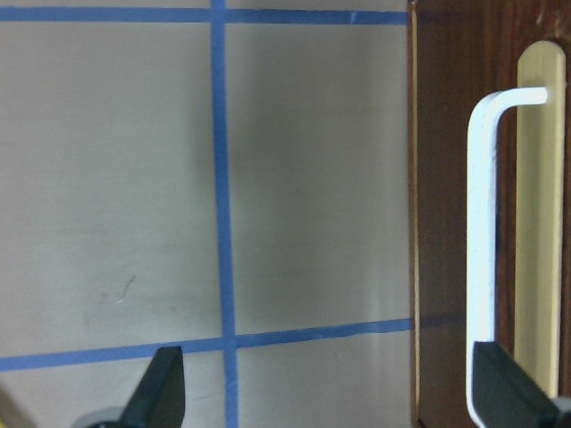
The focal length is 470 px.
jaw alignment to the white bent handle (centimetres): 7.6 right, then 8.4 up
